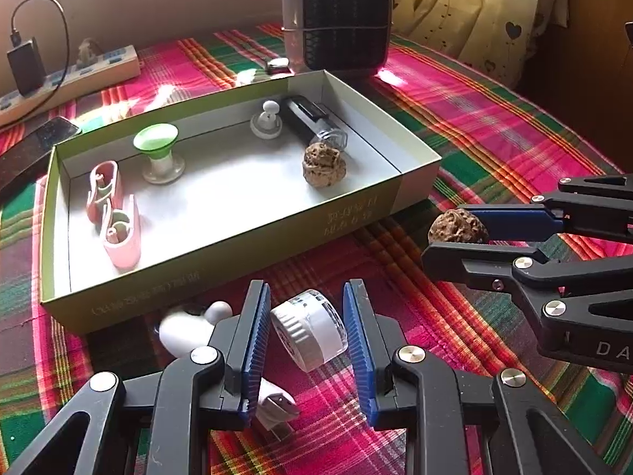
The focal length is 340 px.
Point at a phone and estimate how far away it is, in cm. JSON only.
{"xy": [22, 163], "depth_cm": 23.0}
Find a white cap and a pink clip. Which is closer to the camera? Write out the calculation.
White cap: at (309, 327), depth ≈ 10.6 cm
Pink clip: at (120, 233), depth ≈ 18.4 cm
Depths: 10.6 < 18.4
Answer: white cap
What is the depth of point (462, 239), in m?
0.140
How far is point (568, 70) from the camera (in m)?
0.712
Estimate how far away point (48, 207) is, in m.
0.163
